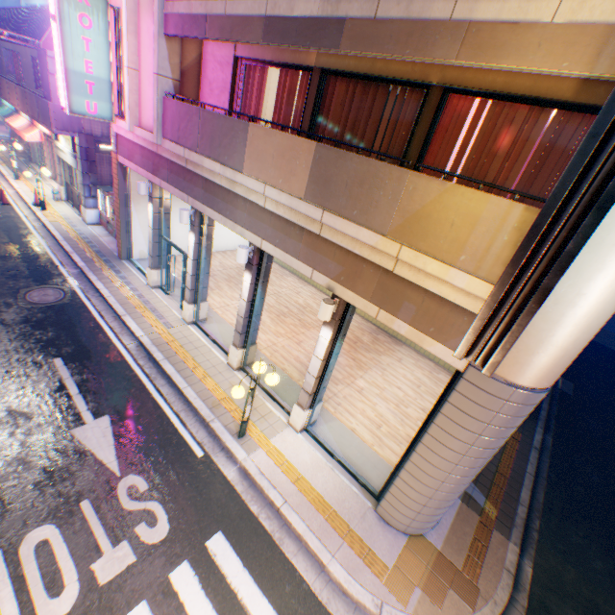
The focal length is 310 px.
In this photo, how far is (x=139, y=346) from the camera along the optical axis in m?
10.0

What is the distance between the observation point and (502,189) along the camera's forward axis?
162 inches

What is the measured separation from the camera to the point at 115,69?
1060 cm

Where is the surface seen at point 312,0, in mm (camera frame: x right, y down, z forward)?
(90, -5203, 5211)

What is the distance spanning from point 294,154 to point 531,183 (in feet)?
14.0

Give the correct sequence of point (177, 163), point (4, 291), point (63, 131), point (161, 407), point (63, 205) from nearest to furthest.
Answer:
point (161, 407), point (177, 163), point (4, 291), point (63, 131), point (63, 205)

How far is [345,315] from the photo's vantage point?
6.79 metres

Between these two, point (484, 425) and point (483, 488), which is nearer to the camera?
point (484, 425)

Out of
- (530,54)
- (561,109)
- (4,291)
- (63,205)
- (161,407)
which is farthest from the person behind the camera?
(63,205)

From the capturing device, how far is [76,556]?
5344mm

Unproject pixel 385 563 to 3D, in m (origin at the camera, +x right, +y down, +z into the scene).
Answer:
(1.59, 5.19, 6.23)

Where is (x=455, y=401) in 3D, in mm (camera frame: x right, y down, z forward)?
(2537, 1601, 5254)

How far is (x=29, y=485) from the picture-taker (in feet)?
19.9

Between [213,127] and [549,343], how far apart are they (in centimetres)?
826

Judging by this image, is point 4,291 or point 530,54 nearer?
point 530,54

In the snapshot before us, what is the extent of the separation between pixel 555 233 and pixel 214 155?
7656 mm

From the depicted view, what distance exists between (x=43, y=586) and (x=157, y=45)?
39.0 feet

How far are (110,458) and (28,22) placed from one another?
68.3 ft

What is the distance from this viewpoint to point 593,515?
874 cm

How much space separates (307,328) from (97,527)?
8.95 m

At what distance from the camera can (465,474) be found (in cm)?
576

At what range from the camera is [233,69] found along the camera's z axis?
8570 millimetres

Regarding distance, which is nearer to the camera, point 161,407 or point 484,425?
point 484,425
